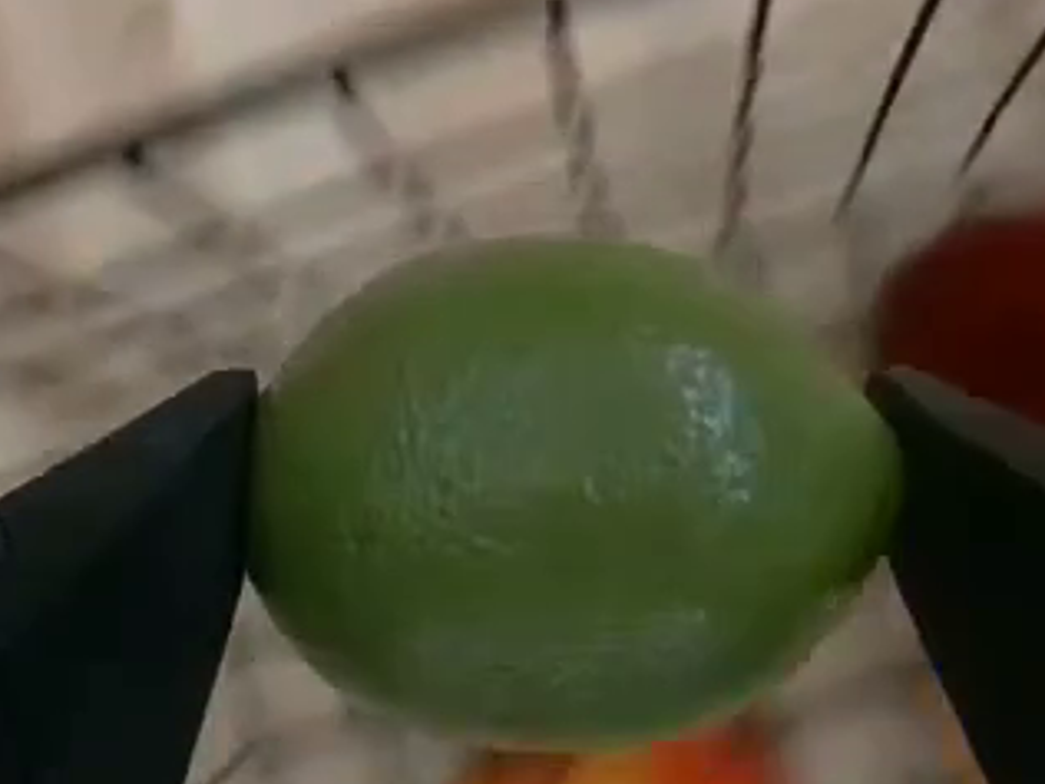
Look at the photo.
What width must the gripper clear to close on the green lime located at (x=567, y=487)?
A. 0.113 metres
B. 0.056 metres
B.
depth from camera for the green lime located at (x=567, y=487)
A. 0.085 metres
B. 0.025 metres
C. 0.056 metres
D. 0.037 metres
A.
